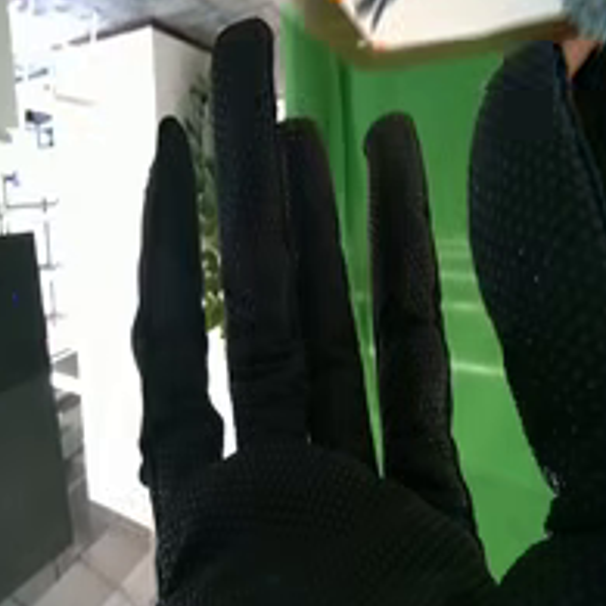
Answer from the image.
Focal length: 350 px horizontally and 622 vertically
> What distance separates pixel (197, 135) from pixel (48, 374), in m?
1.998 m
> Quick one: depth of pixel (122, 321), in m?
2.640 m
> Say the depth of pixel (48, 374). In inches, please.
25.5 in
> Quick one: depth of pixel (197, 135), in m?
2.481 m
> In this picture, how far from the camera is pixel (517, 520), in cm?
119.7 cm
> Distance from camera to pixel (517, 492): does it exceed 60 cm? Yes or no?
Yes
